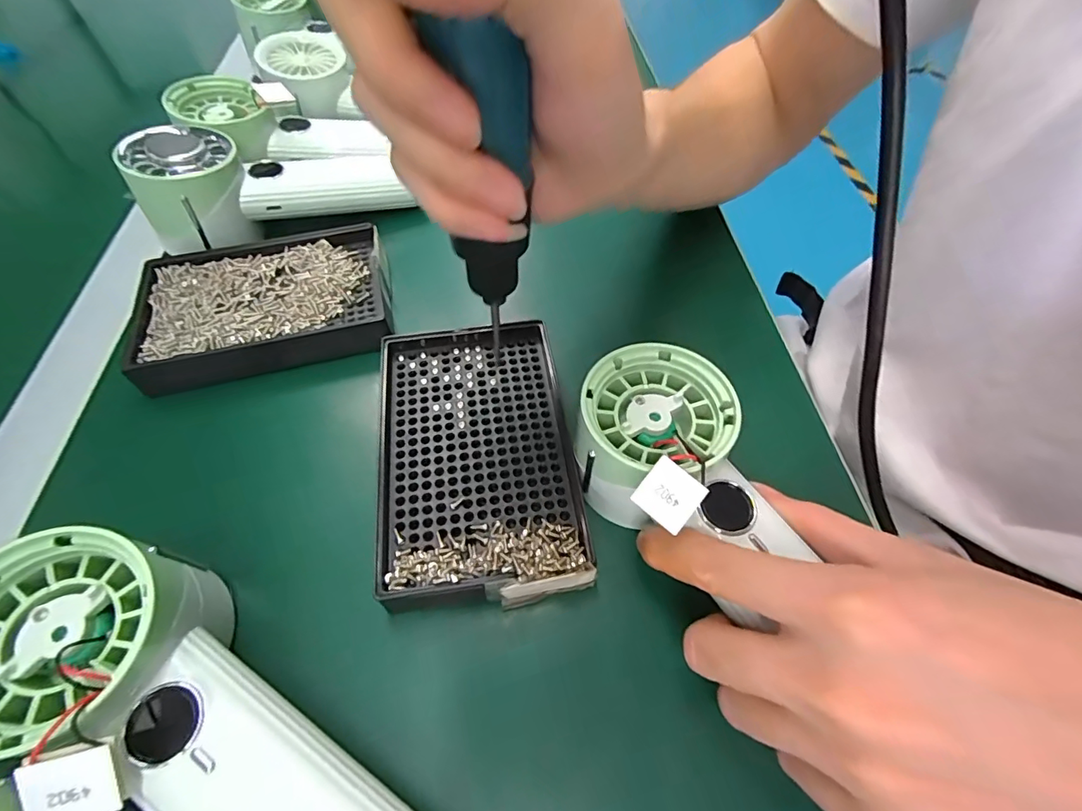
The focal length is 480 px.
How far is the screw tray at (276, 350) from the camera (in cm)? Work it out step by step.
Edges: (125, 350), (391, 297)
Actual size ≈ 16.3 cm
Apparent size = √((391 - 125)² + (350 - 297)²) = 271 px
Depth = focal length · actual size / apparent size = 480 · 16.3 / 271 = 28.9 cm
